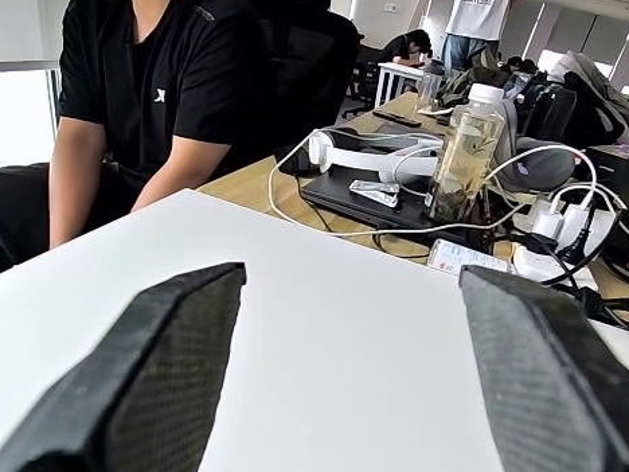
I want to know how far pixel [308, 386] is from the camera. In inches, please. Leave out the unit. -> 11.7
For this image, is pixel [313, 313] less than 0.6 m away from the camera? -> Yes.
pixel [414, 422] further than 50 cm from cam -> No.
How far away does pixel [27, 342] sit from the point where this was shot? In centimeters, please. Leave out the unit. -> 30.4
